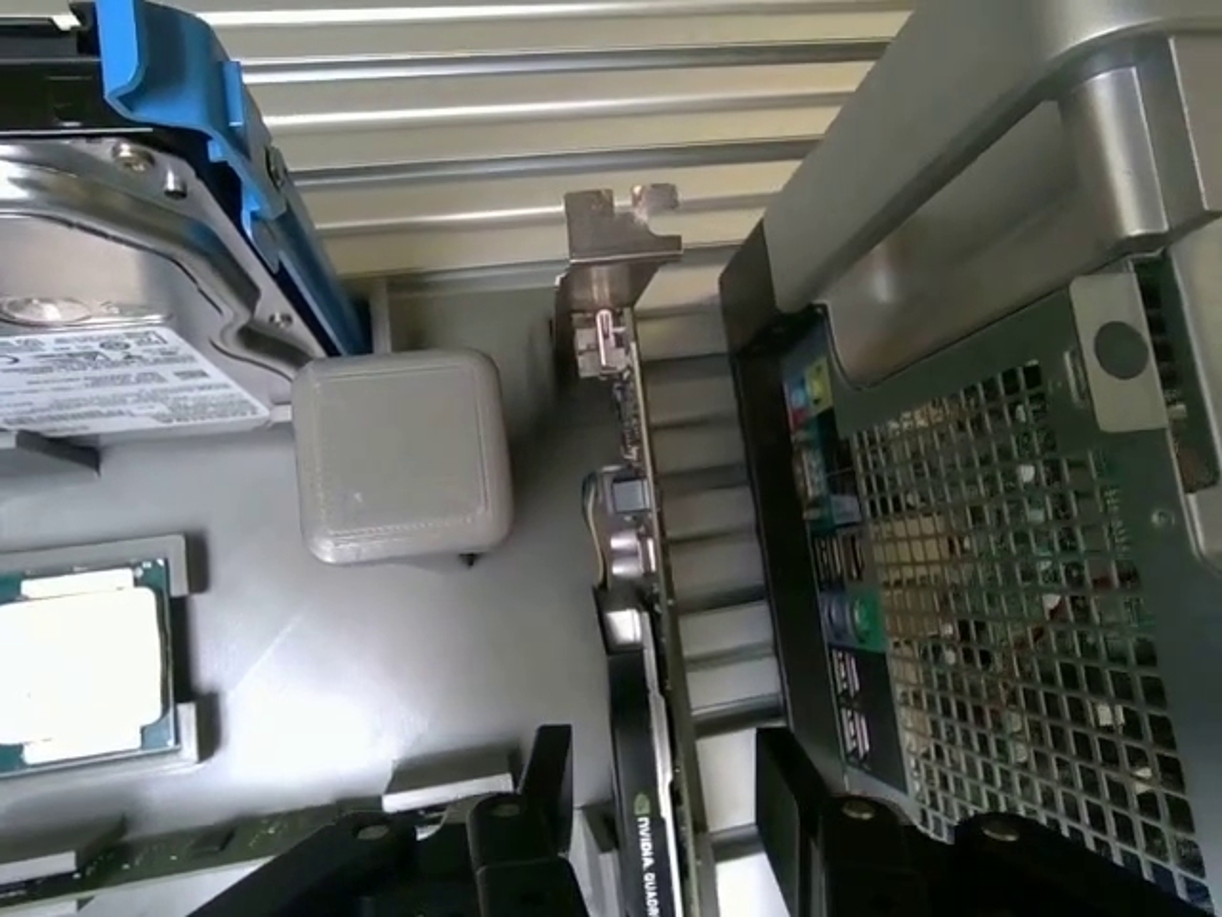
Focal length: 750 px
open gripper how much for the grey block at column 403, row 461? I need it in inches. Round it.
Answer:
approximately 1 inch
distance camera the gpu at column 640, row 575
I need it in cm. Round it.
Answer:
approximately 17 centimetres
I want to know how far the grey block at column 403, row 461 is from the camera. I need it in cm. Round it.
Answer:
approximately 10 centimetres
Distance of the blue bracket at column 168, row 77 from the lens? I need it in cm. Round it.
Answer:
approximately 9 centimetres
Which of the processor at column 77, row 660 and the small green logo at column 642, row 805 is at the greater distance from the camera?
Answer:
the processor
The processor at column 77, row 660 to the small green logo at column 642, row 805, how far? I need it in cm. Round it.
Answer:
approximately 16 centimetres
